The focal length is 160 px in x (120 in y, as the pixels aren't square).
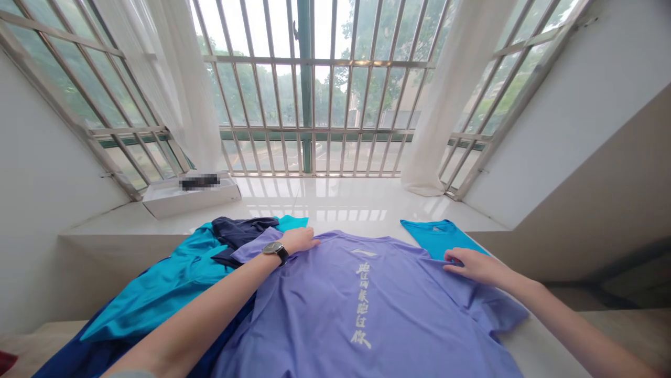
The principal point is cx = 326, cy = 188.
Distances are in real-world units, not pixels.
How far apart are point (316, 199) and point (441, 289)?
1122 millimetres

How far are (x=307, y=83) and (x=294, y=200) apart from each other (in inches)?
41.97

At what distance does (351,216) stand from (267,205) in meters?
0.799

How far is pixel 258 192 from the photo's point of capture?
1.373 metres

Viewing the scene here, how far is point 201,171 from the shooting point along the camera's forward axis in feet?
3.823

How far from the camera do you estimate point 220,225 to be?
0.530m

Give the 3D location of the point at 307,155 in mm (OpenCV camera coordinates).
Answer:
(-137, -313, 1177)

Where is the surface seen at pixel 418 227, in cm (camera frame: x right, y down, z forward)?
(31.9, 17.9, 56.1)

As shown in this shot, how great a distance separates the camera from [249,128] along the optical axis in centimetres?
100.9

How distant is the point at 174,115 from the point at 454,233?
150.5 cm

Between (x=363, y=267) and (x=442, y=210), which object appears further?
(x=442, y=210)

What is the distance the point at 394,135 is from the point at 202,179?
1.238 metres

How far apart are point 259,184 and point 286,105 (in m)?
0.757

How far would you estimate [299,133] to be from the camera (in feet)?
3.467

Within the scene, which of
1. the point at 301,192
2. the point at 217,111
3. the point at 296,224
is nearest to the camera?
the point at 296,224

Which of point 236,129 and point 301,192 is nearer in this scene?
point 236,129

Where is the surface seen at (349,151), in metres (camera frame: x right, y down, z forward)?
(0.157, -0.333, 1.131)

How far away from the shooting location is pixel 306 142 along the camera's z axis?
1132 mm

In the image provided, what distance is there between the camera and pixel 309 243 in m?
0.419

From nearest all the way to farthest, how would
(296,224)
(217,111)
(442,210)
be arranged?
1. (296,224)
2. (217,111)
3. (442,210)

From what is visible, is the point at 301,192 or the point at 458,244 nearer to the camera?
the point at 458,244

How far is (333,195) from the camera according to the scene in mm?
1365

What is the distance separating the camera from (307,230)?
45.2 centimetres
